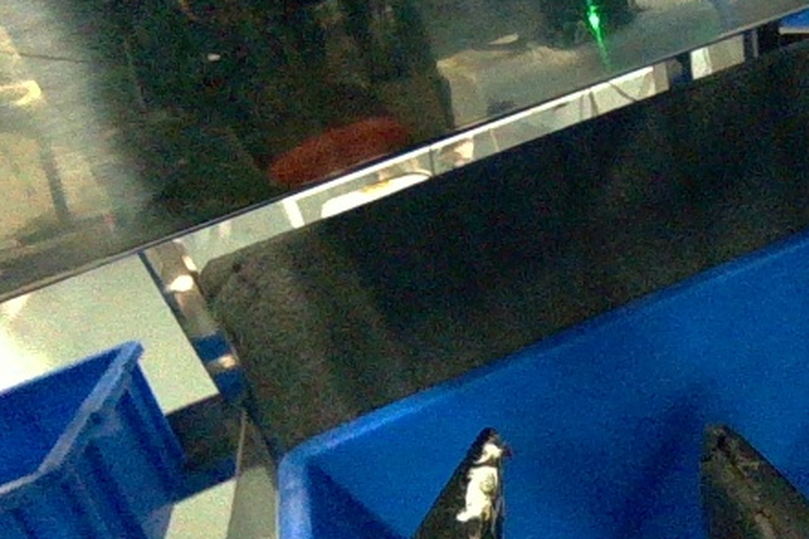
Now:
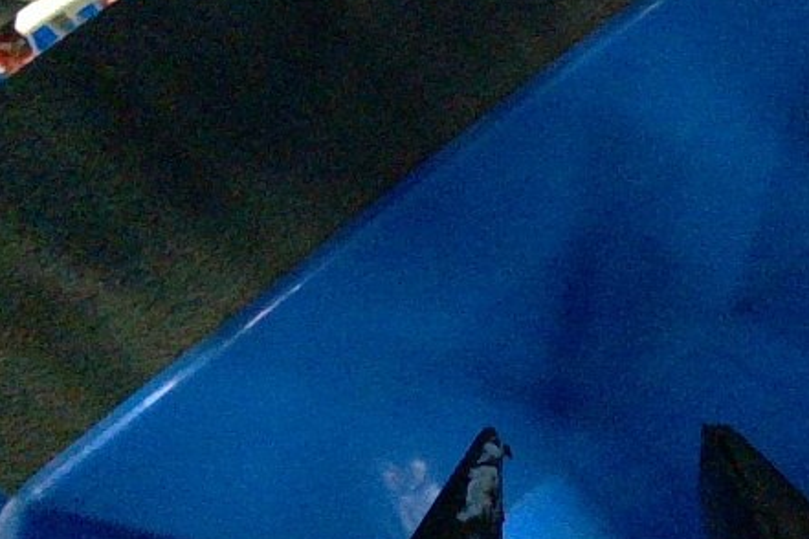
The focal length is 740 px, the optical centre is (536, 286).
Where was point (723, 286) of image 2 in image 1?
[780, 458]
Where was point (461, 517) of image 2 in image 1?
on the gripper
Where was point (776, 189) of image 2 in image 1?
out of view
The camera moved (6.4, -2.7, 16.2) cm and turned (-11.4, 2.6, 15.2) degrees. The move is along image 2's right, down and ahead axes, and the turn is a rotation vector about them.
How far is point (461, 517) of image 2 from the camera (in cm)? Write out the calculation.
Same point in image 1: it moves with the camera, so can't triangulate
Estimated depth: about 7.8 cm
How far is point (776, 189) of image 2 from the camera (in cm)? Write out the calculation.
Same point in image 1: out of view, so can't triangulate
Estimated depth: about 33.3 cm
